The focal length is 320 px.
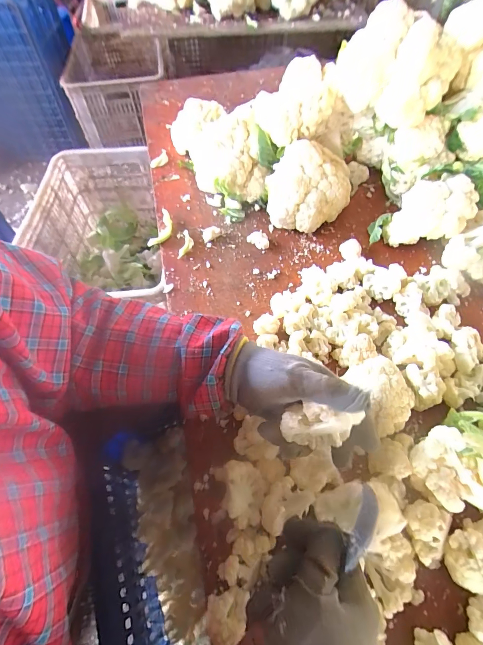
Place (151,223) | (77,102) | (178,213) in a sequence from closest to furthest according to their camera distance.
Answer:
(178,213) < (151,223) < (77,102)

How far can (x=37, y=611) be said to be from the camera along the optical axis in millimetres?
185

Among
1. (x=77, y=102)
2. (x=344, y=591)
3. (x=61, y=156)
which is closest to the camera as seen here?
(x=344, y=591)

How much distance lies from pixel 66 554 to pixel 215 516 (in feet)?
0.499

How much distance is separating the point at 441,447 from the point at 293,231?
0.403 m

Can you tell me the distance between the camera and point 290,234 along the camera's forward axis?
0.580 m

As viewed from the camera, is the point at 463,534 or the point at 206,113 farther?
the point at 206,113

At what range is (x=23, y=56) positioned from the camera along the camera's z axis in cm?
104.9

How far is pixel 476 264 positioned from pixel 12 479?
598mm

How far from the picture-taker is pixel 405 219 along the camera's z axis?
528 millimetres

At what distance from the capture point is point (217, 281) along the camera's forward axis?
0.526 metres

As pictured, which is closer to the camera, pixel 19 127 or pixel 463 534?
pixel 463 534

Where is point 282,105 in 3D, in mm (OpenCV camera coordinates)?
(73, -385, 569)

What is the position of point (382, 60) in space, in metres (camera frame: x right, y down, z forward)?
(0.221, -0.411, 0.501)

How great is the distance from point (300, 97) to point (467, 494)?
60.3cm

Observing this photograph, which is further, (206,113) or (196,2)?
(196,2)

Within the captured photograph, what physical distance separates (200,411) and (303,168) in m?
0.431

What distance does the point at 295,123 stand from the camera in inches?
21.73

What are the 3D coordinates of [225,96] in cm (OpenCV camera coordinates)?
(-4.4, -61.7, 87.5)

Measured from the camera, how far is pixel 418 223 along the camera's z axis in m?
0.509

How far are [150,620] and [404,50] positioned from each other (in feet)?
2.966

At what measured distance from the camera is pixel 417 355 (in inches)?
15.48

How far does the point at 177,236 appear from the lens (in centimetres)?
58.8
